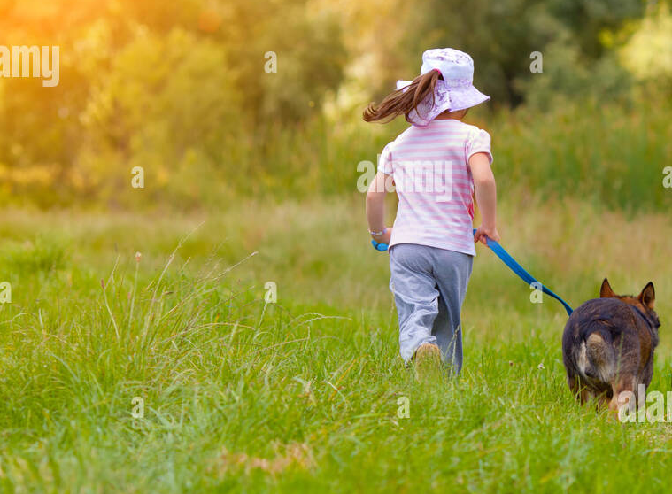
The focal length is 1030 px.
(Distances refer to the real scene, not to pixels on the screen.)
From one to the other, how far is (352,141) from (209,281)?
447 inches

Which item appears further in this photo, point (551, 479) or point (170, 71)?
point (170, 71)

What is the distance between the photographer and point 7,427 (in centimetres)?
442

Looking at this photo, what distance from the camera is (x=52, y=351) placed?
4.91 meters

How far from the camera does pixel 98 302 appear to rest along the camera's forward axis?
5.46m

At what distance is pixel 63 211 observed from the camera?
20.8m

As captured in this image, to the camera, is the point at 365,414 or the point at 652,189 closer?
the point at 365,414

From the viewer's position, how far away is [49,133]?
32.9 m

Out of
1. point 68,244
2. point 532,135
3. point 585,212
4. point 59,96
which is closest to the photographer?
point 68,244

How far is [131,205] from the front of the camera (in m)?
24.7

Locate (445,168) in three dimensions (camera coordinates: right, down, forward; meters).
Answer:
(0.63, -0.45, 5.89)

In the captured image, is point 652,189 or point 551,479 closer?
point 551,479

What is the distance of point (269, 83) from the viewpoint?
106ft

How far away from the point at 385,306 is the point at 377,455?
20.4 feet

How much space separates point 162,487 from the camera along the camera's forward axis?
3.69 metres

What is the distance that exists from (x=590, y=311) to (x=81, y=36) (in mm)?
27345

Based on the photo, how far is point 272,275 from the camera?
1178cm

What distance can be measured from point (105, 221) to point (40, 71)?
16.5 metres

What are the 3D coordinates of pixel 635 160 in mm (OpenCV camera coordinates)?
(4531, -1306, 15248)

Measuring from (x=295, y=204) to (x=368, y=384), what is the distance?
10009mm

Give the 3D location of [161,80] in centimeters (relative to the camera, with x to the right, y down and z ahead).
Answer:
(-461, -443, 2743)

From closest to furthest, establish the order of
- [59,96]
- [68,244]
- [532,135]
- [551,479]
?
1. [551,479]
2. [68,244]
3. [532,135]
4. [59,96]

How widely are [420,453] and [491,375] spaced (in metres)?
2.24
